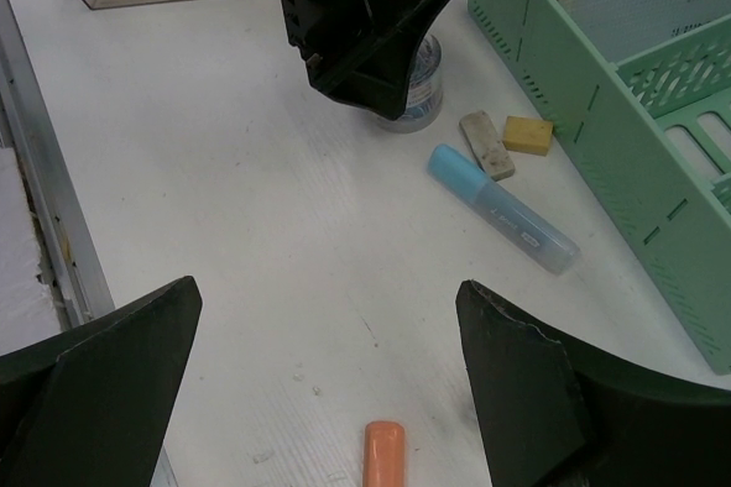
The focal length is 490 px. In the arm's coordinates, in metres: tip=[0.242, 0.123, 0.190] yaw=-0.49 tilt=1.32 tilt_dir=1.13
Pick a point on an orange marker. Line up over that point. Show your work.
Orange marker: at (385, 435)
Spot straight below the gripper: (384, 379)
Offset right in the picture ≈ 0.001 m
Offset up in the picture ≈ -0.034 m
Picture right, in the arm's axes = (cos(yaw), sin(yaw)) = (cos(-0.49), sin(-0.49)) = (0.882, -0.471)
Picture up, in the arm's axes = (-sin(yaw), cos(yaw)) = (0.471, 0.882)
Move = offset right * picture right + offset up * picture up = 0.001 * (0.882, -0.471) + (-0.034) * (0.471, 0.882) = (-0.015, -0.030) m
Target = tip + move = (0.242, 0.123) + (-0.015, -0.030) = (0.227, 0.093) m
Distance to move = sqrt((-0.015)^2 + (-0.030)^2) = 0.034 m
Lined up before moving (within 0.02 m)? 0.034 >= 0.02, so no
